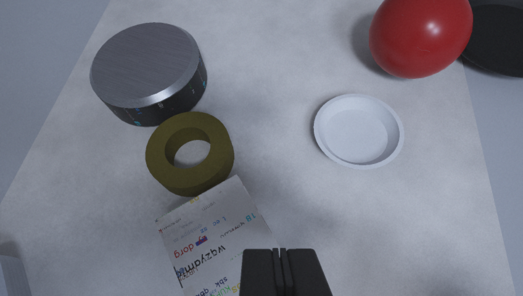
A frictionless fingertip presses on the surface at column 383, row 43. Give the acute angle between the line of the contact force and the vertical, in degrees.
77
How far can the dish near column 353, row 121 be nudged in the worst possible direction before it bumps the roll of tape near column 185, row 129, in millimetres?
59
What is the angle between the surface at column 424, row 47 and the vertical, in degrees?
27
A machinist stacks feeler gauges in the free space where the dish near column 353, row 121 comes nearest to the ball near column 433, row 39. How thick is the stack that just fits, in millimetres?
22
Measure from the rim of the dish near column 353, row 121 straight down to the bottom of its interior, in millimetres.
8
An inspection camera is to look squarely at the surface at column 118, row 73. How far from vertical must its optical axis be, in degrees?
0
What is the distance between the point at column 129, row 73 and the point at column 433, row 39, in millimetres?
208
